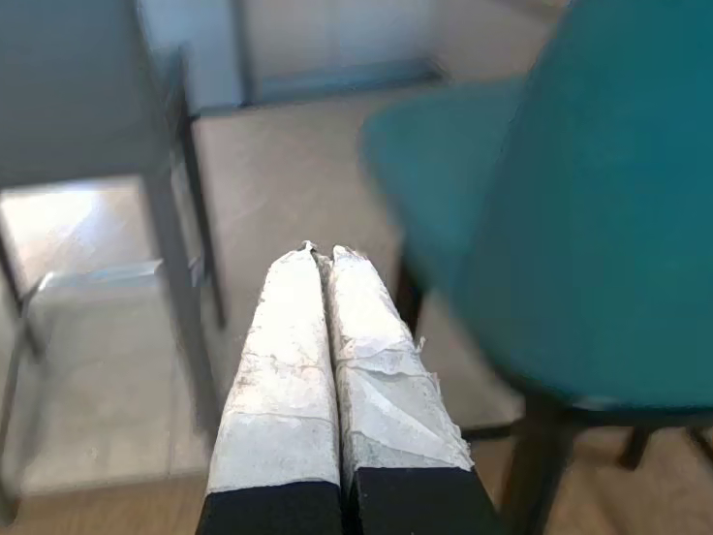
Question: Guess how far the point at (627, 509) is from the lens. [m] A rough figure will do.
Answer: 0.96 m

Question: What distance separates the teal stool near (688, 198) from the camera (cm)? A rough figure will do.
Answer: 27 cm

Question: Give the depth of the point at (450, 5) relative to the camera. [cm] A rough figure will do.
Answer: 231 cm

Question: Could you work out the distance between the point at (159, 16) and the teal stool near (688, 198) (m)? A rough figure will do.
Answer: 2.29 m

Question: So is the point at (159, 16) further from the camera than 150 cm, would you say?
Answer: Yes

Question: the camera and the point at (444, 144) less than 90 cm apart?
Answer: Yes

